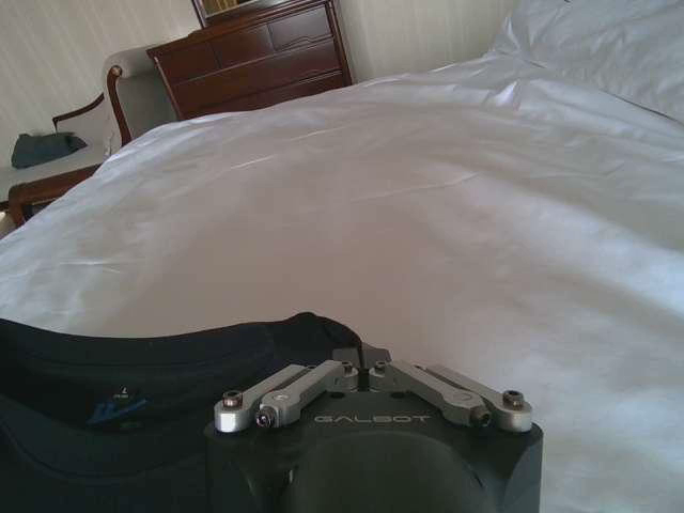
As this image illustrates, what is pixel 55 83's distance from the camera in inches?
119.49

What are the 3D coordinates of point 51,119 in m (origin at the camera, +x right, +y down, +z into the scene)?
(-2.185, -1.084, 3.173)

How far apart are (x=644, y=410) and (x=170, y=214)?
577mm

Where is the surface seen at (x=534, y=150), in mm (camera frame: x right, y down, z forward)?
(221, -123, 465)

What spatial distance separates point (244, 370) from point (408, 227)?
210 mm

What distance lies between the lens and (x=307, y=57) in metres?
2.419

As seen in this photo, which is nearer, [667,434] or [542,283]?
[667,434]

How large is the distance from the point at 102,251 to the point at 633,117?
0.672 meters

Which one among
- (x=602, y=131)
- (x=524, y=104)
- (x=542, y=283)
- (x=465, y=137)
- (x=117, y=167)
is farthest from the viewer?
(x=117, y=167)

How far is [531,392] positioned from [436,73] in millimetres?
990

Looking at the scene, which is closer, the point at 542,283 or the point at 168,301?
the point at 542,283

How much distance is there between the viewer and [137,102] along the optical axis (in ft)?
8.271

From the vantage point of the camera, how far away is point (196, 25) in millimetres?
2770

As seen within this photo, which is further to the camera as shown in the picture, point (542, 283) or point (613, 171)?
point (613, 171)

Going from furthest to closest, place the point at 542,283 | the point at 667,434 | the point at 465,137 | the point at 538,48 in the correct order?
the point at 538,48 → the point at 465,137 → the point at 542,283 → the point at 667,434

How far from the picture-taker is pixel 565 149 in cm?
45.1

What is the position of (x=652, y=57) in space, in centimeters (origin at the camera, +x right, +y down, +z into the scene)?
(36.7, -23.7, 48.4)

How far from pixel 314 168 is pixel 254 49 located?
7.090ft

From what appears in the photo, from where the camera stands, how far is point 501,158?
0.461 meters

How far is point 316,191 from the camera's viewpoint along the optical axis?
1.728ft

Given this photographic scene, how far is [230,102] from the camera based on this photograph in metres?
2.574

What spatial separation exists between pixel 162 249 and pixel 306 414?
43.2 cm

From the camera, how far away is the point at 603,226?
1.040ft
